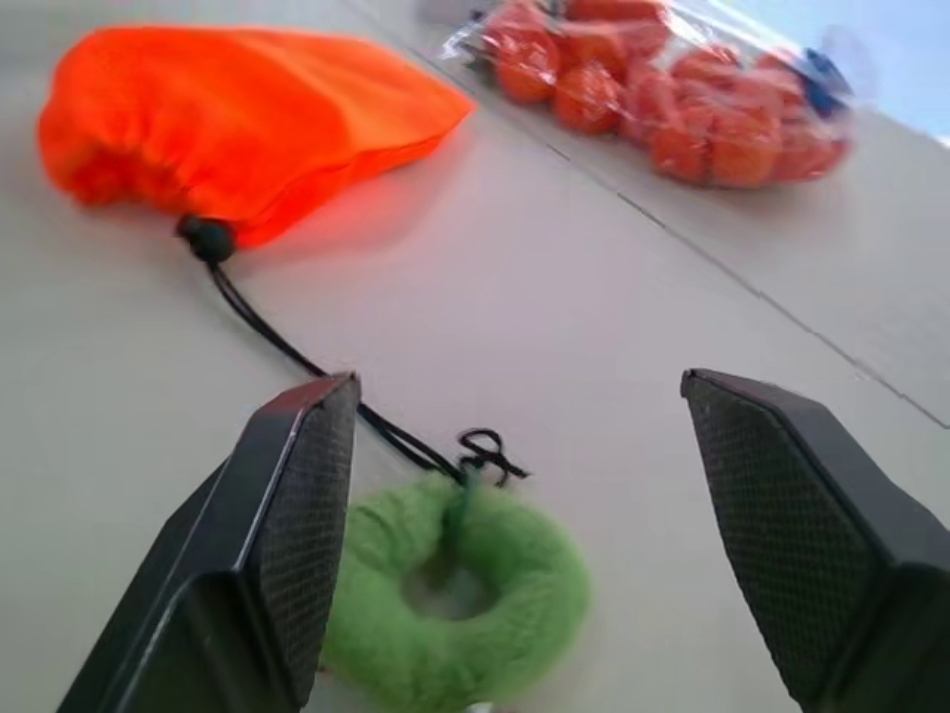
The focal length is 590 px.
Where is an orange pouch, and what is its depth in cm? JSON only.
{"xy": [242, 127], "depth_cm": 22.4}
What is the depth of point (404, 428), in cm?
18.0
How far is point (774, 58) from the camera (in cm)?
32.8
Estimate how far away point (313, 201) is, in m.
0.232
